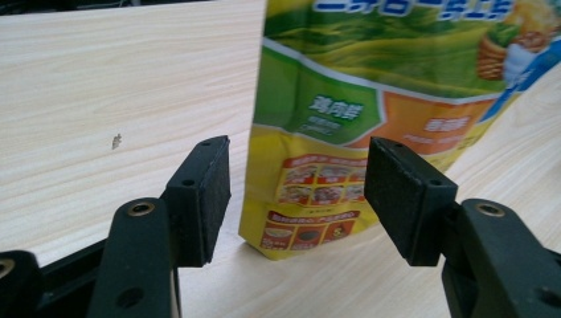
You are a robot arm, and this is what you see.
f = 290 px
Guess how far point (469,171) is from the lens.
~10.5 in
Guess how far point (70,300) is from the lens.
~2.4 in
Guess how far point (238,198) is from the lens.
~8.2 in
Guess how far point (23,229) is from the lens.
~6.7 in
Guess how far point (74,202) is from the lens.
~7.3 in
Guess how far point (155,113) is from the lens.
~9.7 in
